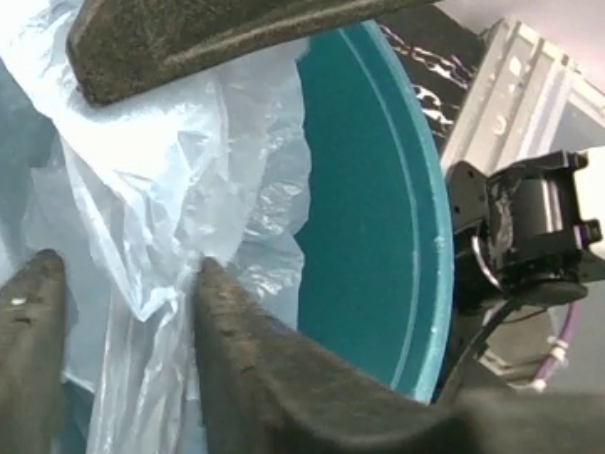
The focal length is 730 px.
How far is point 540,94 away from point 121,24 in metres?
0.68

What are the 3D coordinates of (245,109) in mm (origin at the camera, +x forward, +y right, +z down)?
(131, -10, -21)

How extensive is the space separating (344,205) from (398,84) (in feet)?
0.16

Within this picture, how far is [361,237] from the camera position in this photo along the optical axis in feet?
0.89

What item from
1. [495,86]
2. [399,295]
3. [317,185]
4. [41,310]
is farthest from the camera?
[495,86]

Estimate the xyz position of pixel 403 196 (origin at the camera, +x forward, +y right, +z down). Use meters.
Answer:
(0.257, 0.032, -0.010)

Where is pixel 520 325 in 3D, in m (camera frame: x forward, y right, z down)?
(0.626, 0.166, 0.076)

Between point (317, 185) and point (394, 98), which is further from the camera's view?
point (317, 185)

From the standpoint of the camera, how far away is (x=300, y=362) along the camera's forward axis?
3.62 inches

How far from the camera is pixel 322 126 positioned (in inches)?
11.06

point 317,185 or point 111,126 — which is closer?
point 111,126

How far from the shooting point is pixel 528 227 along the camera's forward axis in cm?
49.1

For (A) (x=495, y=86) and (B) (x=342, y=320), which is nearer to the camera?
(B) (x=342, y=320)

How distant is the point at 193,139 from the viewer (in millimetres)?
118

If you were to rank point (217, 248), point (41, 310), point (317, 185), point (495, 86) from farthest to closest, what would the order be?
point (495, 86)
point (317, 185)
point (217, 248)
point (41, 310)

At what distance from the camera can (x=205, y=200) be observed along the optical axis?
0.12m

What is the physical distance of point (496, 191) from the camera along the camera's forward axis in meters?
0.51

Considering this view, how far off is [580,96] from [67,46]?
0.73 metres

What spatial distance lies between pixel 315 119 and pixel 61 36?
0.18 metres

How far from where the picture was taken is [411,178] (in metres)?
0.26

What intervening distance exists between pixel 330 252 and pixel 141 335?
6.39 inches

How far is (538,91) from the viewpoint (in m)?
0.73
